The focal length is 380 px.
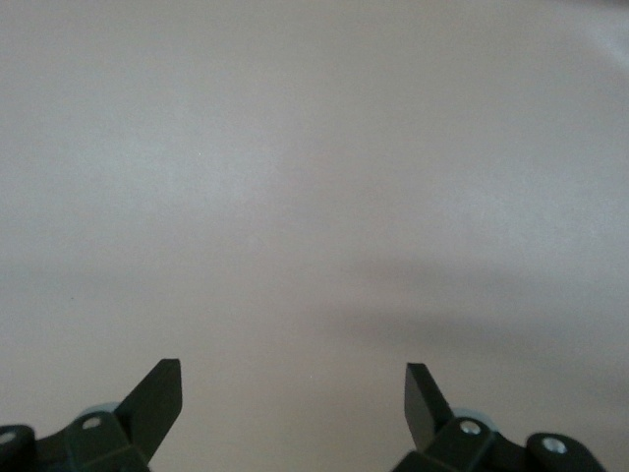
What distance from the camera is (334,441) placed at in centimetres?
54.5

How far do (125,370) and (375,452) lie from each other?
37.8 cm

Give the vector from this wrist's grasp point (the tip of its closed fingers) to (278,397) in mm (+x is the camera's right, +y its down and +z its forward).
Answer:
(-45, 162, 378)

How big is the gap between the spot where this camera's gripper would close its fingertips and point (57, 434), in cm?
8.5

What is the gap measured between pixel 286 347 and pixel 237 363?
73mm

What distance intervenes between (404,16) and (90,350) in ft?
2.09

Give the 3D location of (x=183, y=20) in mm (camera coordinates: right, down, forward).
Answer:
(-182, -299, 513)

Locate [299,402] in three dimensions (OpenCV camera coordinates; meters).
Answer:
(-0.026, 0.232, 0.542)

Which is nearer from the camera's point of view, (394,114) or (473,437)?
(473,437)

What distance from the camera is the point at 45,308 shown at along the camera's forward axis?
0.53 m

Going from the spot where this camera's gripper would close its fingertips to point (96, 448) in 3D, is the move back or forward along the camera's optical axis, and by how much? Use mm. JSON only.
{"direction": "back", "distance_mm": 70}

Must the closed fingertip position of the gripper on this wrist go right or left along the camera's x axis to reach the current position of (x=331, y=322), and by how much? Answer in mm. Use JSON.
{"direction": "right", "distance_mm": 30}

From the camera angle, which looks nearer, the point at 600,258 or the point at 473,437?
the point at 473,437

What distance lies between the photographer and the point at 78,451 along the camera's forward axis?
0.09 m

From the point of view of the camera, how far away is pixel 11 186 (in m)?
0.52

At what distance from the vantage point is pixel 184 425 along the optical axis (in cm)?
54.3

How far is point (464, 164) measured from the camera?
52.7 cm

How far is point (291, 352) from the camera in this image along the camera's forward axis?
1.768 ft

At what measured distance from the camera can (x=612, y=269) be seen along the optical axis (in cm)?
53.7

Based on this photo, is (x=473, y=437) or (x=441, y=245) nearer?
(x=473, y=437)

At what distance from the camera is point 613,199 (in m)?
0.53

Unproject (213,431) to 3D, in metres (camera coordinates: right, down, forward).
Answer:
(-0.149, 0.274, 0.543)

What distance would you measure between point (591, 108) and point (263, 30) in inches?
18.29

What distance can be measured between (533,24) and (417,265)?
368mm

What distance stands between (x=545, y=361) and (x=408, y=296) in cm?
22.2
